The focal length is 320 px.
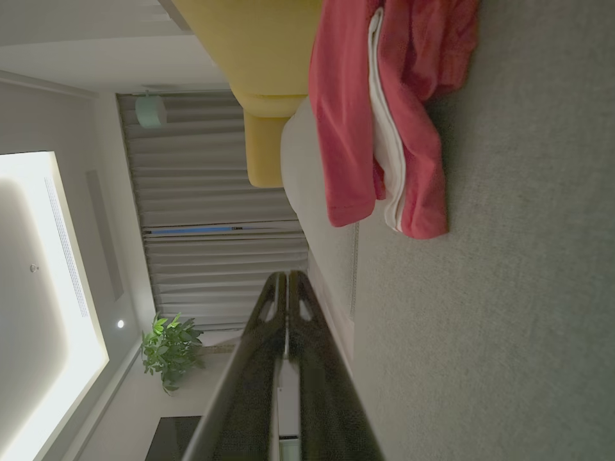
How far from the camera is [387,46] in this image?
0.172 metres

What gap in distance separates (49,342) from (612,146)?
3.613 m

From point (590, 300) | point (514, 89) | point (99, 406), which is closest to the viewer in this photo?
point (590, 300)

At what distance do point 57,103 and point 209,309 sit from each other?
275.5 centimetres

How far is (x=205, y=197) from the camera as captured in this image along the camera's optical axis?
3681 mm

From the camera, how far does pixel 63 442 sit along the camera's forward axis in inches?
93.42

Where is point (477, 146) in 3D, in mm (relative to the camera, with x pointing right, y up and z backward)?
(90, 44, -177)

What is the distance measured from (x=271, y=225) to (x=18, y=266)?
245.5 centimetres

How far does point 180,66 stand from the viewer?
7.295 ft

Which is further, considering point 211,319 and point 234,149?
point 211,319

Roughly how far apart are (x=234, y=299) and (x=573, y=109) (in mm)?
4198

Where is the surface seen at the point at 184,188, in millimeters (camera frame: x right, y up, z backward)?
(-1432, 490, -3626)

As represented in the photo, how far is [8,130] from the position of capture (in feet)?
7.065

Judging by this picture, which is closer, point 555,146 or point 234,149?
point 555,146

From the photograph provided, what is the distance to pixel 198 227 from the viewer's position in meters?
3.763

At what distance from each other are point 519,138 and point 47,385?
3.648m

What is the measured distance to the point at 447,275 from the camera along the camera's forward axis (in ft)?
0.655

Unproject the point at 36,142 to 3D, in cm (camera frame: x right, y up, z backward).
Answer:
(-221.8, 73.0, -243.1)

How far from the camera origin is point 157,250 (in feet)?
12.423

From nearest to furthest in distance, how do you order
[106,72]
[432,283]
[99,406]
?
1. [432,283]
2. [106,72]
3. [99,406]

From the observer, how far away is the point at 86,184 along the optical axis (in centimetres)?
310.8

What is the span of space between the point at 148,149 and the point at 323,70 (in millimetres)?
3805

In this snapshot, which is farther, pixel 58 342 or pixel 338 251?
pixel 58 342
